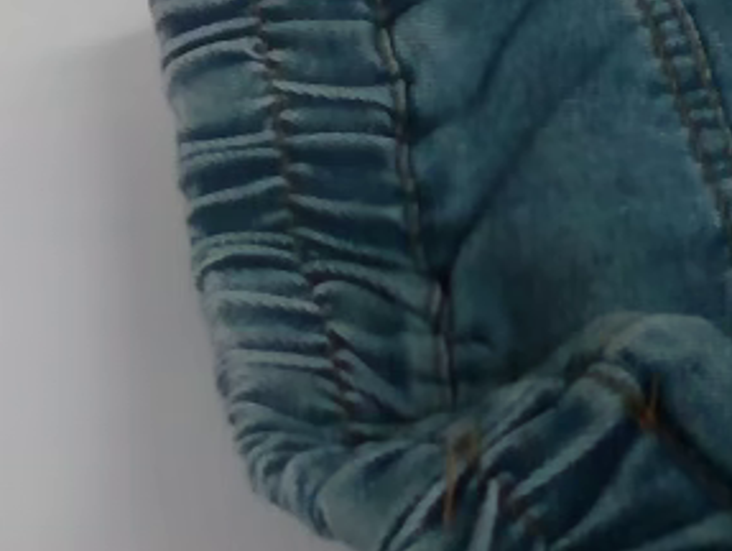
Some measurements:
<question>Point <26, 330> is how far from the camera?</question>
<answer>26.8 cm.</answer>
<question>Point <700, 202> is how far from the camera?</question>
<answer>25.6 cm.</answer>
<question>Point <570, 215> is how far from the camera?</question>
<answer>25.7 cm.</answer>
<question>Point <161, 36> is how far from the camera?</question>
<answer>27.3 cm.</answer>
<question>Point <179, 417> is how far from the camera?</question>
<answer>26.1 cm.</answer>
<question>Point <496, 164> is how far from the camera?</question>
<answer>26.3 cm.</answer>
<question>Between point <646, 399> and point <496, 164>, what's the distance?</question>
<answer>5.6 cm.</answer>
